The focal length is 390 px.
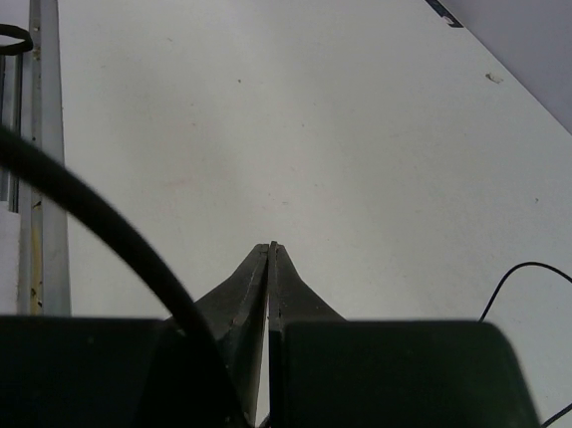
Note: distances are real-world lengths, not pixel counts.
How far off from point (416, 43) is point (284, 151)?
0.385 m

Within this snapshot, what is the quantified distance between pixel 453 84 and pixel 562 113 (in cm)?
17.7

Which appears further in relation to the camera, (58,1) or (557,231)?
(58,1)

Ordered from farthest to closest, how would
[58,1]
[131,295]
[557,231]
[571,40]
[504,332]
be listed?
1. [571,40]
2. [58,1]
3. [557,231]
4. [504,332]
5. [131,295]

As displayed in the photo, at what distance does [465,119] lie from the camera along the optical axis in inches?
22.11

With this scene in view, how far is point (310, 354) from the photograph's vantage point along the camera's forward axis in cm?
3.2

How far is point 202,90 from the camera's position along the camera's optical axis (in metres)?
0.482

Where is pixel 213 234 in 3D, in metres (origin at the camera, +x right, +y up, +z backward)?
(-0.067, -0.019, -0.365)

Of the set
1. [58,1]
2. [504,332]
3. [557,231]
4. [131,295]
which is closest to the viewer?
[131,295]

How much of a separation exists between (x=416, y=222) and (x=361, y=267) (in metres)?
0.095

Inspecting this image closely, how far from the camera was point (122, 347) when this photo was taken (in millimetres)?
32

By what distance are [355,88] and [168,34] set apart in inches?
10.64

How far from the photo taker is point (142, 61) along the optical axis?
490 mm

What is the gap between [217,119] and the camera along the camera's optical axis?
456 mm

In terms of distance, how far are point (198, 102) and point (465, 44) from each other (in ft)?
1.722

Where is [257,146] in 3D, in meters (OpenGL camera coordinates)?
(-0.032, 0.076, -0.443)

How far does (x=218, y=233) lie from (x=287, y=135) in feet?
0.530

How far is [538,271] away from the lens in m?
0.422

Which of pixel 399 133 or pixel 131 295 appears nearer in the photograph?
pixel 131 295

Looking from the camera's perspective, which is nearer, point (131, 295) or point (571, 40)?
point (131, 295)

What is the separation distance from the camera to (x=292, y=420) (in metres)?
0.029

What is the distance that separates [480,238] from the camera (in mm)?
433

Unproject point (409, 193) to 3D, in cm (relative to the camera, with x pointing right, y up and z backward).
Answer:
(14.2, 2.4, -45.0)
